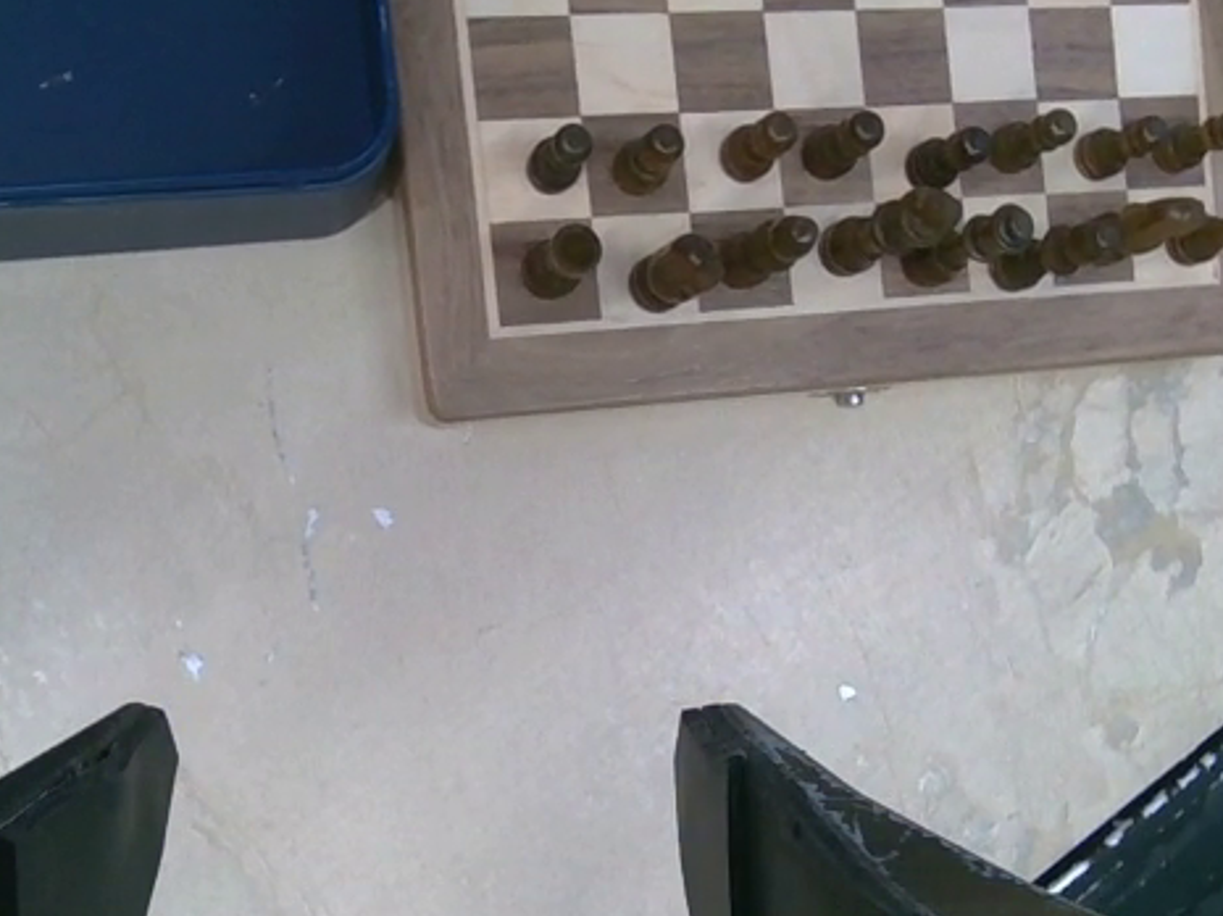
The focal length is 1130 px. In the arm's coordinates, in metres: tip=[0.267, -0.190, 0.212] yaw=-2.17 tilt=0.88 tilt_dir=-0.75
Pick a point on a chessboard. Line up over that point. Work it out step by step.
Chessboard: at (995, 11)
Going straight down, the gripper lands at: (344, 643)
Gap right in the image ~ 0.200 m
Gap up in the image ~ 0.202 m
Image right, in the arm's axes = (cos(yaw), sin(yaw)) = (cos(-2.17), sin(-2.17)) = (-0.564, -0.826)
Image up, in the arm's axes = (-sin(yaw), cos(yaw)) = (0.826, -0.564)
Move = gap right * image right + gap up * image up = 0.200 * (-0.564, -0.826) + 0.202 * (0.826, -0.564) = (0.054, -0.279) m
Target = tip + move = (0.267, -0.190) + (0.054, -0.279) = (0.321, -0.469) m
Length of the move = sqrt(0.054**2 + (-0.279)**2) = 0.284 m
Lined up before moving (within 0.02 m)? 0.284 >= 0.02, so no
